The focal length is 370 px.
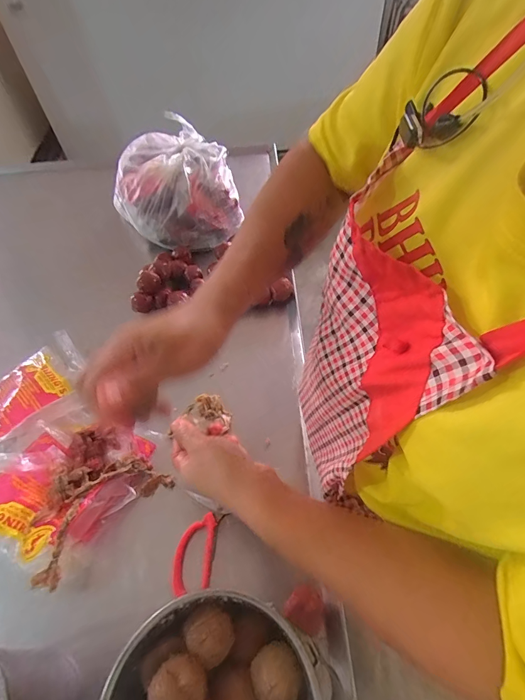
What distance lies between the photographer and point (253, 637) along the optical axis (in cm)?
26.9

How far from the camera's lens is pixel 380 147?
29.6 centimetres

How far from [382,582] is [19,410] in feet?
1.43

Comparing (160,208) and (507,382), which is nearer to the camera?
(507,382)

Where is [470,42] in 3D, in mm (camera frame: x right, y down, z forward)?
(116, -172, 207)

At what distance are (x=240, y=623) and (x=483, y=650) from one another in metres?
0.16

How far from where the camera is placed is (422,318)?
8.62 inches

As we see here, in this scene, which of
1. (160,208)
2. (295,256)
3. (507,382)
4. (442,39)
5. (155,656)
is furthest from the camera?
(160,208)

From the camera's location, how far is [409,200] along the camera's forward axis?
23.2 cm

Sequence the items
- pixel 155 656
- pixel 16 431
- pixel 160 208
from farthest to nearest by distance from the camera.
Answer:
1. pixel 160 208
2. pixel 16 431
3. pixel 155 656

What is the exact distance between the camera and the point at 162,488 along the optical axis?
0.43 m

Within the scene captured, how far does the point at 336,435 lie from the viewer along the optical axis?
32.6 centimetres

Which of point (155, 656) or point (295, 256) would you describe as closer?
point (155, 656)

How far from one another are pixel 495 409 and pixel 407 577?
16.7cm

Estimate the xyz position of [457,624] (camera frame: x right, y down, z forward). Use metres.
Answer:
(0.127, 0.179, 0.241)

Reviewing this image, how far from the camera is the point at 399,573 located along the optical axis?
268mm

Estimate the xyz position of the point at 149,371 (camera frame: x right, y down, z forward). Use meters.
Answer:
(-0.076, 0.014, 0.248)

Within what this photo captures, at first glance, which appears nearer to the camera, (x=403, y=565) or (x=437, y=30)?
(x=437, y=30)

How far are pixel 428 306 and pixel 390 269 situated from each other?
3.1 cm

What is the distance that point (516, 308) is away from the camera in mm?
165

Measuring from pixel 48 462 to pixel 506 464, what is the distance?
452mm

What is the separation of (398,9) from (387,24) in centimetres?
9.1

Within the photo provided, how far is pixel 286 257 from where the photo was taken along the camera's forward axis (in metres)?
0.34
